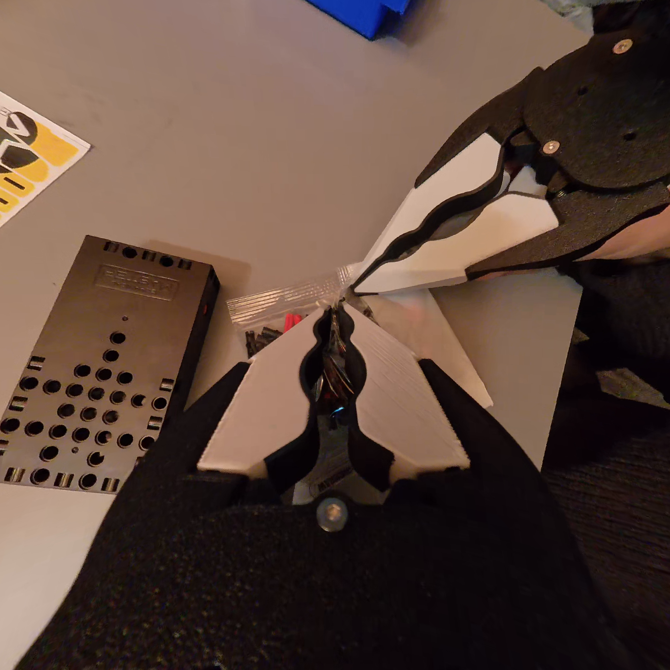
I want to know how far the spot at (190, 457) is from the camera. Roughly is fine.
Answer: 7 centimeters
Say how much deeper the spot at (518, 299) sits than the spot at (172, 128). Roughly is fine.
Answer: 3 centimeters
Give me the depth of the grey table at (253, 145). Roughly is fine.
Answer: 19 centimeters
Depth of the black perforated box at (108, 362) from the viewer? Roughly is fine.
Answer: 12 centimeters
